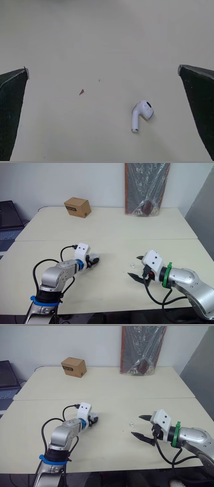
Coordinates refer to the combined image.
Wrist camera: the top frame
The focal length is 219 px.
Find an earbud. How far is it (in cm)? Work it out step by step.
Position in the image: (142, 107)
Edge pixels: (131, 124), (149, 103)
Apparent span = √((149 - 131)² + (124 - 103)²) = 28 px
Real span ≈ 2.7 cm
Depth = focal length · real span / apparent span = 219 · 2.7 / 28 = 21.1 cm
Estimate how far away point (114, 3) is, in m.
0.31
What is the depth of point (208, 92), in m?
0.08
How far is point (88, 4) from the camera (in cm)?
30.7
